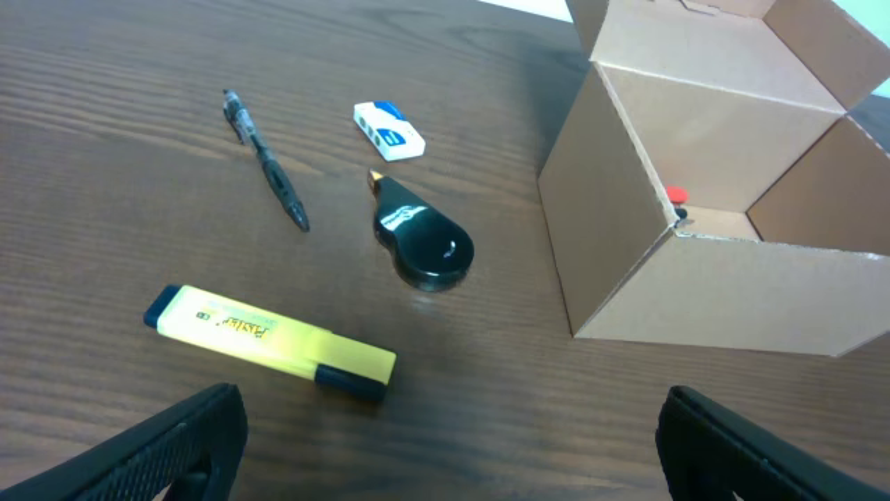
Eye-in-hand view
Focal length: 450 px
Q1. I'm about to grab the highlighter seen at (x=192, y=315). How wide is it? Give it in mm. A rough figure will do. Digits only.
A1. 23

